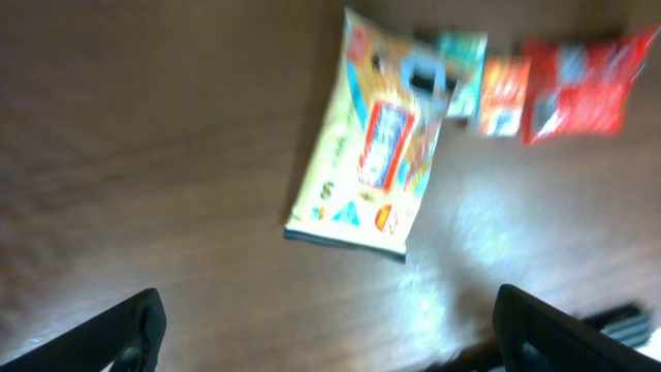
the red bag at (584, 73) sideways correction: Right by 0.271m.
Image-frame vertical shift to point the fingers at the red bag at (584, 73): Up.
